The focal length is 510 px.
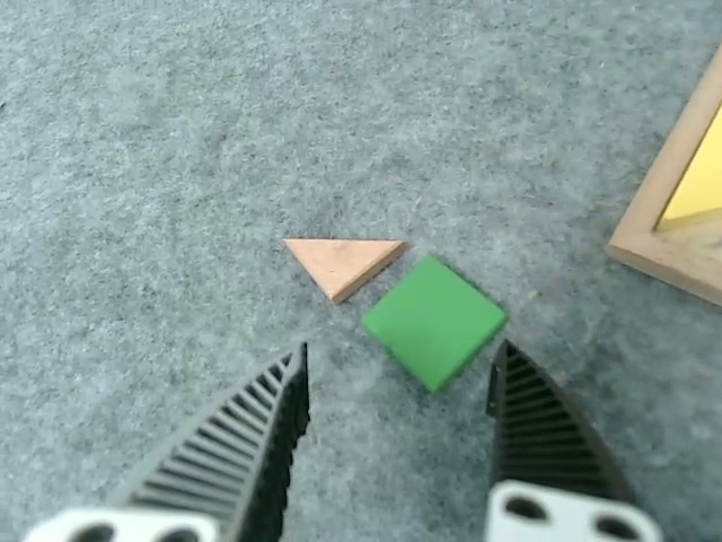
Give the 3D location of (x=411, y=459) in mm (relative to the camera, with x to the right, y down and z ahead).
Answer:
(15, 58, 161)

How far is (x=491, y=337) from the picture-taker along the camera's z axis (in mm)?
163

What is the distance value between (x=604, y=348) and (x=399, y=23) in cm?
17.3

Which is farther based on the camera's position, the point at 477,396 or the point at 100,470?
the point at 100,470

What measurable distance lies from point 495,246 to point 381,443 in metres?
0.078

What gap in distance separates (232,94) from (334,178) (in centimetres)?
7.7

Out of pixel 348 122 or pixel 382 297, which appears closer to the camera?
pixel 382 297

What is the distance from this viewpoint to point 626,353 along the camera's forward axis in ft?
0.497

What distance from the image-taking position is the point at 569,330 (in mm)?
158

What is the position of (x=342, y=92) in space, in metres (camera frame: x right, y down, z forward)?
(-0.009, -0.082, 0.229)

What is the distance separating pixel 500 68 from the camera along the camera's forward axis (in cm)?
21.3

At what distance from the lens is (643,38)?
203 millimetres

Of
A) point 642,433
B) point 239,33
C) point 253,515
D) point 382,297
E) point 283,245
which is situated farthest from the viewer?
point 239,33

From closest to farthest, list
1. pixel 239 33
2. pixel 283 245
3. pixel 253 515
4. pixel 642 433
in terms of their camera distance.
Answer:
pixel 253 515
pixel 642 433
pixel 283 245
pixel 239 33

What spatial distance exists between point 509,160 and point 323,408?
114 millimetres

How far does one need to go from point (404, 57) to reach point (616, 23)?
3.47 inches

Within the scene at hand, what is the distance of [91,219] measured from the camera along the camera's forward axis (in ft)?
0.771

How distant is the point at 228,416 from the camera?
3.95 inches

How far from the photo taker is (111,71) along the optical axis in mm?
276

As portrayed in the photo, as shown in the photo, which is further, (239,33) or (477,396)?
(239,33)

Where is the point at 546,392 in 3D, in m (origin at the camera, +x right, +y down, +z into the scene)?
(0.037, 0.024, 0.103)

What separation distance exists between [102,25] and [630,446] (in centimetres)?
33.6

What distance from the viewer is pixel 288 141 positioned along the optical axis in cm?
22.5
